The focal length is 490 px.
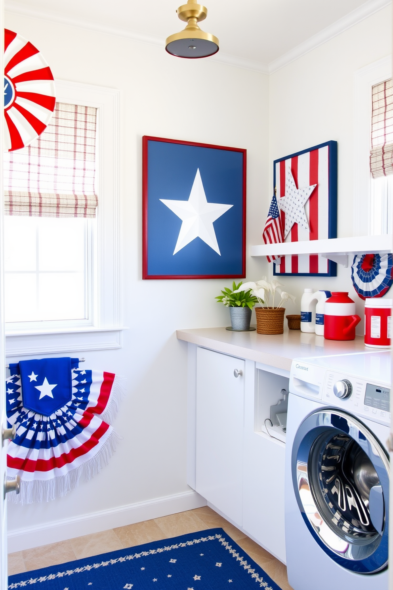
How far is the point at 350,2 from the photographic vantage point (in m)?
2.31

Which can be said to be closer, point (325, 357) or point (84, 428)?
point (325, 357)

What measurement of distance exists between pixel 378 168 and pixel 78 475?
2110 millimetres

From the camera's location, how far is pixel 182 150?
9.06ft

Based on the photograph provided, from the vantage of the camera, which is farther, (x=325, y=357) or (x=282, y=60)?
(x=282, y=60)

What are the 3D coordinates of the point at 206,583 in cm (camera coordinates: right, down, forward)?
(4, 124, 212)

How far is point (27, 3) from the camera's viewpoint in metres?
2.32

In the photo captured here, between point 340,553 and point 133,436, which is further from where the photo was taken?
point 133,436

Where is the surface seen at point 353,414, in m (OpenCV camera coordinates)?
(0.50, 0.38, 1.56)

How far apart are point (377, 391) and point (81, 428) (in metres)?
1.57

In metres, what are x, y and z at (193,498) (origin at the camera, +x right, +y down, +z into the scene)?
(-0.02, 1.17, 2.83)

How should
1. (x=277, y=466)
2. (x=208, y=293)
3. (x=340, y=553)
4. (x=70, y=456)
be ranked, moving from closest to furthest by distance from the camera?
(x=340, y=553)
(x=277, y=466)
(x=70, y=456)
(x=208, y=293)

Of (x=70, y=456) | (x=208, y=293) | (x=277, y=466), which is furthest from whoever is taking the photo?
(x=208, y=293)

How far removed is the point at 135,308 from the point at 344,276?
1.13m

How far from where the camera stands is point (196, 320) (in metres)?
2.87

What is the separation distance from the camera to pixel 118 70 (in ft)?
8.52

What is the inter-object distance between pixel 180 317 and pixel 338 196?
109 cm

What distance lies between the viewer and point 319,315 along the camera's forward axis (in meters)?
2.55

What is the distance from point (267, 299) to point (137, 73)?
1451mm

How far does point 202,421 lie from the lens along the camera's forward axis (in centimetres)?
268

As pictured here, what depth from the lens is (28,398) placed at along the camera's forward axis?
2.35 metres

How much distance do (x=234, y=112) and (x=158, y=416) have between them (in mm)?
1841

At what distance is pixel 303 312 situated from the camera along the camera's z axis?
266 centimetres
